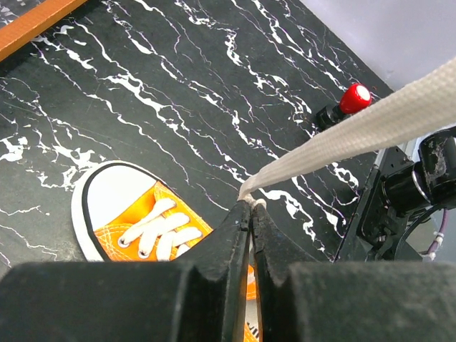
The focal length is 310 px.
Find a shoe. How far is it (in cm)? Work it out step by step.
Location: (137, 224)
Edges: (71, 210), (194, 212)
Span in pixels = √((194 − 71)² + (212 − 210)²) = 123 px
Physical span ≈ 9.4 cm
Distance from the camera = focal length × physical span / span in pixels = 310 × 9.4 / 123 = 23.7 cm
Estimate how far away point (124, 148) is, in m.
0.31
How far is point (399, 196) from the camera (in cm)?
42.8
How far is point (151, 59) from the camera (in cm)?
36.4
